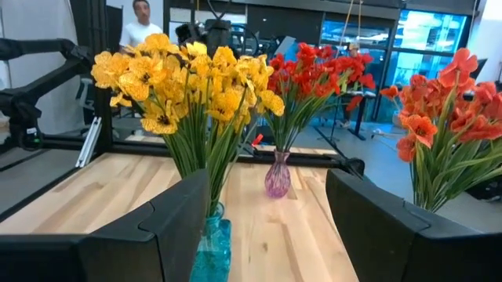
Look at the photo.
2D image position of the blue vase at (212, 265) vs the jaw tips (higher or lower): Lower.
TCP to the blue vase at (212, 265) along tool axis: 12 cm.
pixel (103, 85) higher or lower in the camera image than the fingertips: Higher.
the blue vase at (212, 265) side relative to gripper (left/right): Left.
